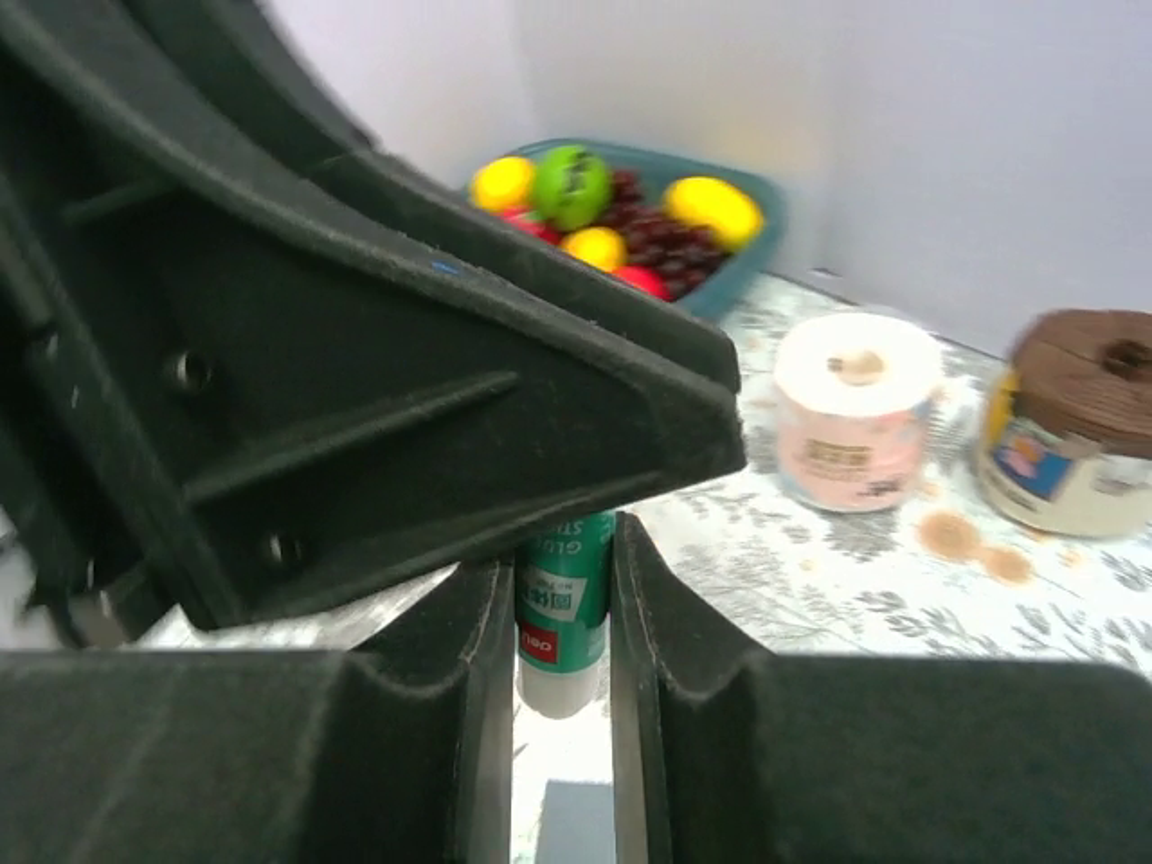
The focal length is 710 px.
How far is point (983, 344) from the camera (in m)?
0.627
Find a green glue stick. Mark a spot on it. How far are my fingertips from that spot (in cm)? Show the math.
Where the fingertips would meet: pixel (570, 531), depth ≈ 14.9 cm
Green glue stick: pixel (566, 562), depth ≈ 11.6 cm
Ahead = object depth - fingertip depth = 11.6 - 14.9 = -3.3 cm
Right of the fingertips ≈ 0.0 cm
Down from the fingertips ≈ 0.1 cm
Straight-line distance = sqrt(ahead^2 + right^2 + down^2) = sqrt((-3.3)^2 + 0.0^2 + 0.1^2) = 3.3 cm
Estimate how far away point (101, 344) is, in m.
0.090
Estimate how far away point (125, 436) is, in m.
0.093
